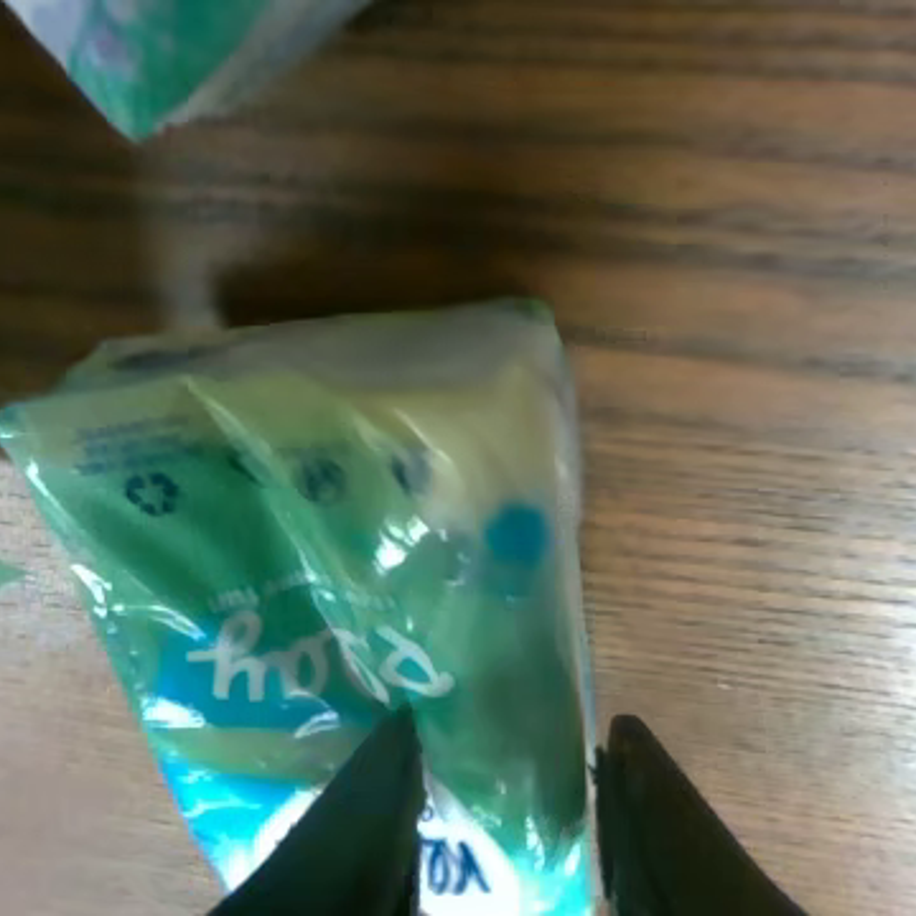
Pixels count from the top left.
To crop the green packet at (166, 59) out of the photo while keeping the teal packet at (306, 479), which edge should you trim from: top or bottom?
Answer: top
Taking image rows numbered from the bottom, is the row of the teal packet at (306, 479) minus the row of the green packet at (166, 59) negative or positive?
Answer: negative
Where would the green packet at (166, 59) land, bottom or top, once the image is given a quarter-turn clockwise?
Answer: top
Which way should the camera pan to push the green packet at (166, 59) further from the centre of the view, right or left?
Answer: right
